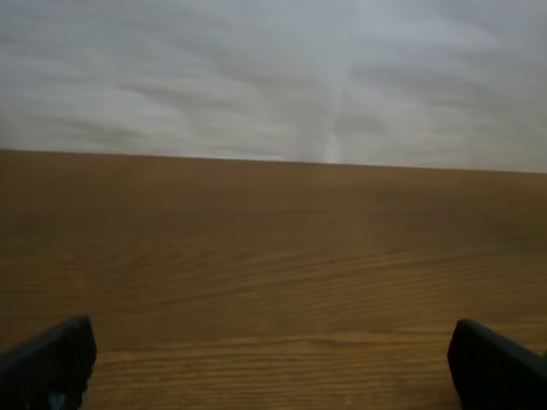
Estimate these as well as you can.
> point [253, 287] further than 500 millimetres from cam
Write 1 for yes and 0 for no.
0
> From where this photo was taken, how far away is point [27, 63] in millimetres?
516 millimetres
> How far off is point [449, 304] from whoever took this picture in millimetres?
390 millimetres
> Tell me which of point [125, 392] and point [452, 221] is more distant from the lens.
point [452, 221]
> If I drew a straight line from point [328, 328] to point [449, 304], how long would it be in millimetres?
144 millimetres
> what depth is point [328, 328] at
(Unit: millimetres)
339 millimetres
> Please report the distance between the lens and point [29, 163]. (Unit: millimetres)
535 millimetres
